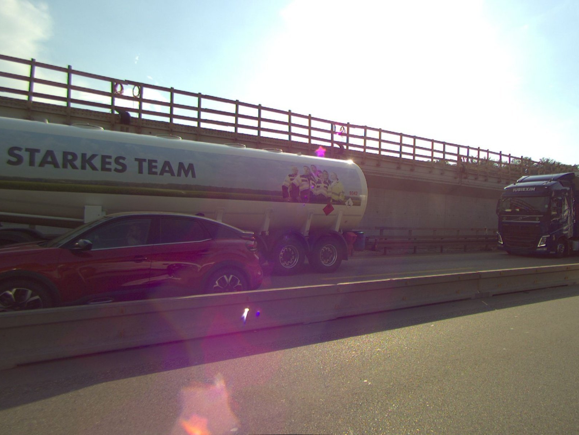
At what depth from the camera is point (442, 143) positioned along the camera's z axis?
22.3 m

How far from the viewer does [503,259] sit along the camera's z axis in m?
14.2

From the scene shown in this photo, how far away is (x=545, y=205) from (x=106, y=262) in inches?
750

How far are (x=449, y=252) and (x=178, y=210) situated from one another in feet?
44.3

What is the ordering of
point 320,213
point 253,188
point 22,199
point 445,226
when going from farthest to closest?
point 445,226 > point 320,213 > point 253,188 > point 22,199

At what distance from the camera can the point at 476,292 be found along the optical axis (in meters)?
7.29

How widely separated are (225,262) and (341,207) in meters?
5.76

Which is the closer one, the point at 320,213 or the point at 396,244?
the point at 320,213

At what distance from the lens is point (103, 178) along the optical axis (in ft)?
24.4

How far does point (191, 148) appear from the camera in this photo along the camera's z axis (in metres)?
8.57

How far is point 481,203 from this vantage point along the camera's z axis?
26393mm

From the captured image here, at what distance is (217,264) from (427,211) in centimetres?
2060

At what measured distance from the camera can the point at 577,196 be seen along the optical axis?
17.6m

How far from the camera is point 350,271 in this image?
9975mm

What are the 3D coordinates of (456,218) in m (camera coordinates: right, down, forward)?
(11.72, 0.09, 24.86)

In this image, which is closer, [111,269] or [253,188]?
[111,269]

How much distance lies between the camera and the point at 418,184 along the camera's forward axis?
73.5ft

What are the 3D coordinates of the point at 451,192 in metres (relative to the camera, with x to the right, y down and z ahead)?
(11.28, -1.68, 24.64)

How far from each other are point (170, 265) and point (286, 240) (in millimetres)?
4563

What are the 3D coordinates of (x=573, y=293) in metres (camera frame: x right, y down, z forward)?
(6.19, 1.58, 7.68)

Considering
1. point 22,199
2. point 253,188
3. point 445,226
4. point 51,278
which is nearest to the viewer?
point 51,278

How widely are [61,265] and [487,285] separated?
783cm

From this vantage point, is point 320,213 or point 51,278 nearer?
point 51,278
